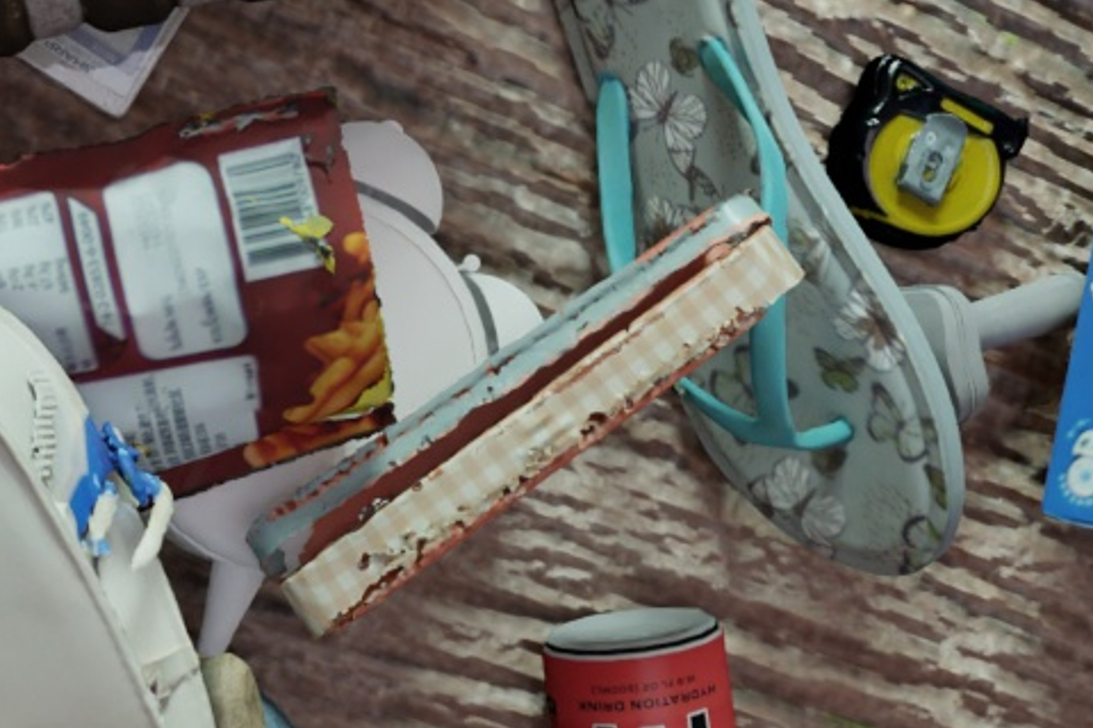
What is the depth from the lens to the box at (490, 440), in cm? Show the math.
Edge pixels: (281, 588), (773, 232)
Physical size across the line of sight ≈ 18.1 cm
Apparent size = √((773 - 281)² + (588 - 232)²) = 607 px
Focal length ≈ 2090 px
Distance = focal length · physical size / apparent size = 2090 · 18.1 / 607 = 62.3 cm
